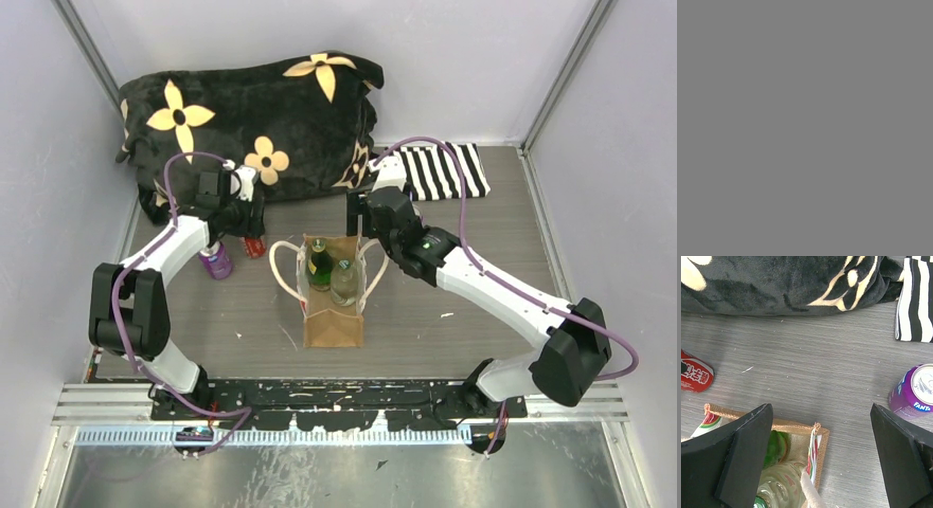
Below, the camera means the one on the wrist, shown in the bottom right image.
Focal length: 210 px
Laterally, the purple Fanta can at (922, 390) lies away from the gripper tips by 0.124 metres to the right.
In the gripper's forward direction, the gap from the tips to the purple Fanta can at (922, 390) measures 0.075 metres.
